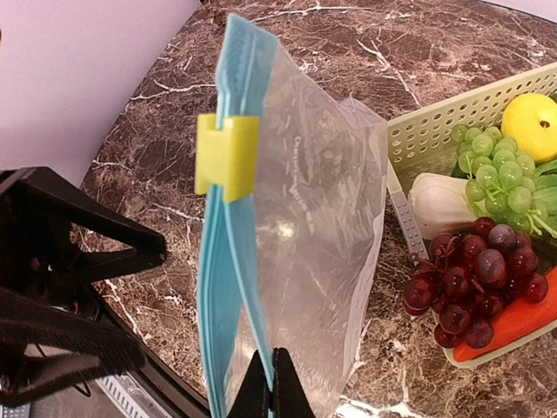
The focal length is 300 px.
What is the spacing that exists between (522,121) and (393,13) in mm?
299

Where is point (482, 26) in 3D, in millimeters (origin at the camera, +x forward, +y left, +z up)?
(312, -320, 276)

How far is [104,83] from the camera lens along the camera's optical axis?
0.56 metres

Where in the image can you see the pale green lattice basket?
(436, 131)

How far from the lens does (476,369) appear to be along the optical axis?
8.23 inches

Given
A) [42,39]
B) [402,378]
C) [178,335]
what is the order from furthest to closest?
[42,39], [178,335], [402,378]

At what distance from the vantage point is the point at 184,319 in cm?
35.0

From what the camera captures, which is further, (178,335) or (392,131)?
(178,335)

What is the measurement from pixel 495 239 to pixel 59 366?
9.30 inches

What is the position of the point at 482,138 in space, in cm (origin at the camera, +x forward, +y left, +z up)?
(18.9, -16.6, 5.6)

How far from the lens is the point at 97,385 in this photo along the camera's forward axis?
0.37 meters

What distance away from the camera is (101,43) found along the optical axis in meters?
0.52

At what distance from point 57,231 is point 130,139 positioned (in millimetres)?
460

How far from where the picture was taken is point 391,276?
10.83 inches

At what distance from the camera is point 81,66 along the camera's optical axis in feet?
1.65

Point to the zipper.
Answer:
[247,286]

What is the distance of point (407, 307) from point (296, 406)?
13.9 centimetres

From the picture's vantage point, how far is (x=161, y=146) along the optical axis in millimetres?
476

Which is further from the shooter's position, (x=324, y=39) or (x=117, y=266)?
(x=324, y=39)

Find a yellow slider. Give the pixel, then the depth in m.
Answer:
[228, 157], 0.049 m
